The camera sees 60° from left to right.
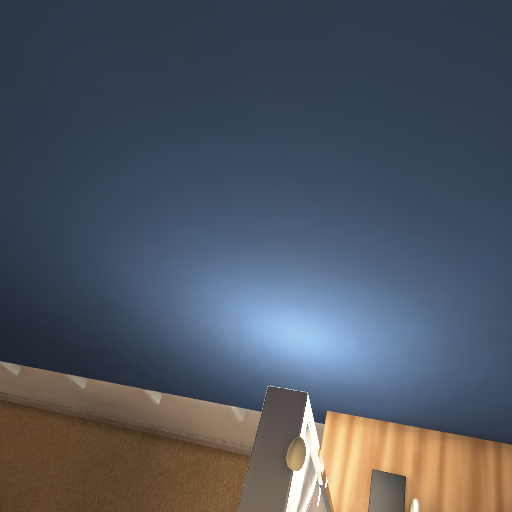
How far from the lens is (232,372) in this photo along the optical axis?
1030mm

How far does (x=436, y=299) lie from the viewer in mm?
630

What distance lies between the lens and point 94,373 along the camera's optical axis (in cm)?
130.2

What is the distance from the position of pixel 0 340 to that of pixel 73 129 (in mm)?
978

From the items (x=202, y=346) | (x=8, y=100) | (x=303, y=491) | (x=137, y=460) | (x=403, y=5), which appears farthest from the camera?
(x=137, y=460)

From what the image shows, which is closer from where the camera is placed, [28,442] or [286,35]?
[286,35]

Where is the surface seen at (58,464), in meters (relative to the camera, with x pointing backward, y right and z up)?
(-1.873, -0.829, -0.875)

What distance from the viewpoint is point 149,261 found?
744 millimetres

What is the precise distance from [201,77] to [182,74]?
0.02 metres

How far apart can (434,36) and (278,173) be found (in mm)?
214

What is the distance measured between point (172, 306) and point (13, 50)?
0.50 meters

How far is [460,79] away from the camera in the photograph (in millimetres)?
385

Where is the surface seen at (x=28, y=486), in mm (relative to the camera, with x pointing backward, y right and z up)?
(-1836, -936, -948)

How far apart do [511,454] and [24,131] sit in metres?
1.08

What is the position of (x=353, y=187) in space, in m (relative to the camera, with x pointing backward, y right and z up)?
(-0.509, 0.111, 0.078)

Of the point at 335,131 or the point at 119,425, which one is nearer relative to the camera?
the point at 335,131

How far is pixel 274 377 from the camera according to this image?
991 millimetres

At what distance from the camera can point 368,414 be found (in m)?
1.02

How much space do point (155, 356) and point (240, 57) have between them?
81.4cm

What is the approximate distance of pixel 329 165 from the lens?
493 millimetres

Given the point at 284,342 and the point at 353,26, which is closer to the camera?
the point at 353,26

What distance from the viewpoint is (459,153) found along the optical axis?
0.44 meters

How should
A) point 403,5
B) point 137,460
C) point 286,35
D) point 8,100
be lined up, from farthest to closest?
point 137,460 → point 8,100 → point 286,35 → point 403,5
